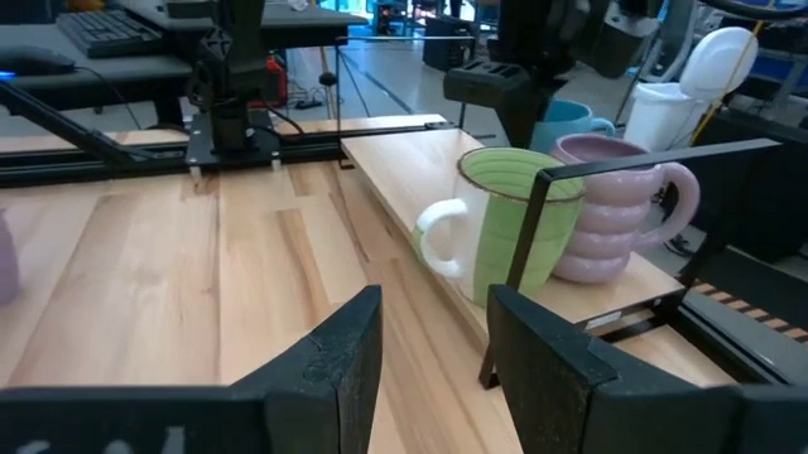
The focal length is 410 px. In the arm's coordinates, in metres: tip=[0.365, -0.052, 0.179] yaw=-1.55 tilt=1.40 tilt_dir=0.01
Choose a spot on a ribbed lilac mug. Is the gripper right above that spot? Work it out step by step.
Ribbed lilac mug: pixel (604, 208)
Spot straight below the gripper: below the image
Error right in the image ≈ 0.142 m
Error up in the image ≈ 0.181 m
Image right, in the arm's axes = (cos(yaw), sin(yaw)) = (cos(-1.55), sin(-1.55)) = (0.021, -1.000)
Image up, in the arm's axes = (-sin(yaw), cos(yaw)) = (1.000, 0.021)
Move = error right * image right + error up * image up = 0.142 * (0.021, -1.000) + 0.181 * (1.000, 0.021) = (0.184, -0.138) m
Target = tip + move = (0.365, -0.052) + (0.184, -0.138) = (0.549, -0.190) m
Length of the move = sqrt(0.184^2 + (-0.138)^2) = 0.230 m
Lined up (within 0.02 m)? 0.230 >= 0.02, so no
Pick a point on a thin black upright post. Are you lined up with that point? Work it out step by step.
Thin black upright post: pixel (520, 271)
Spot straight below the gripper: below the image
Error right in the image ≈ 0.064 m
Error up in the image ≈ 0.112 m
Image right, in the arm's axes = (cos(yaw), sin(yaw)) = (cos(-1.55), sin(-1.55)) = (0.021, -1.000)
Image up, in the arm's axes = (-sin(yaw), cos(yaw)) = (1.000, 0.021)
Move = error right * image right + error up * image up = 0.064 * (0.021, -1.000) + 0.112 * (1.000, 0.021) = (0.113, -0.062) m
Target = tip + move = (0.365, -0.052) + (0.113, -0.062) = (0.478, -0.114) m
Length of the move = sqrt(0.113^2 + (-0.062)^2) = 0.129 m
Lined up (within 0.02 m)? 0.129 >= 0.02, so no
